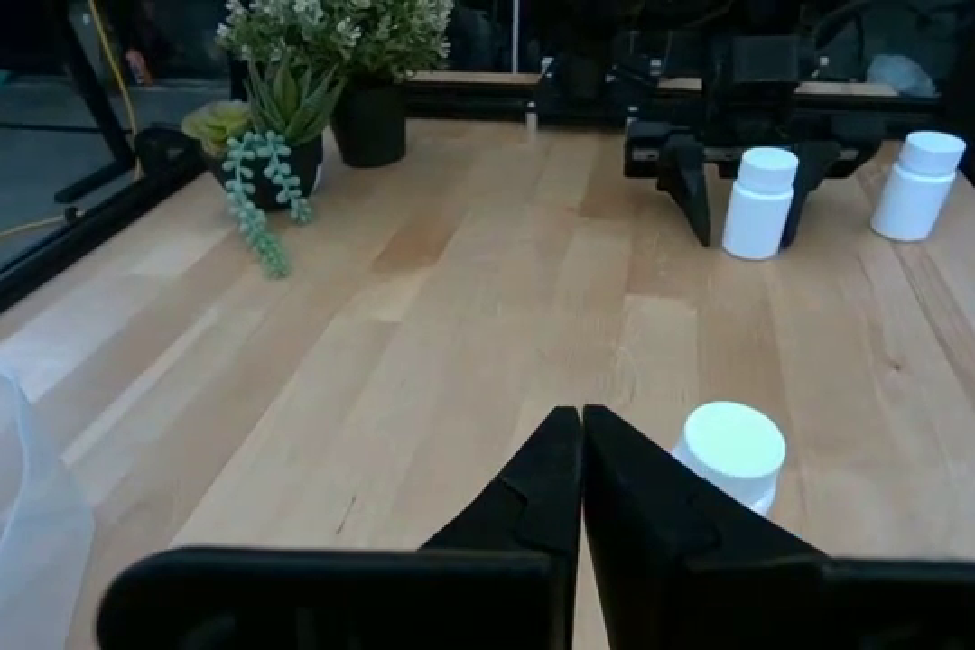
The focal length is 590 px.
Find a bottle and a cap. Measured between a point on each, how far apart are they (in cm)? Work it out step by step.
Bottle: at (764, 186), depth ~ 39.4 cm
Cap: at (932, 150), depth ~ 40.2 cm
Offset across the image ~ 12.4 cm
Depth offset = 40.2 - 39.4 = 0.8 cm
Straight-line distance = sqrt(offset across the image**2 + depth offset**2) = sqrt(12.4**2 + 0.8**2) = 12.4 cm
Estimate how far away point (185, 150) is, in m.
0.583
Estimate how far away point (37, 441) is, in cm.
23.8
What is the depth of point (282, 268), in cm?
43.6
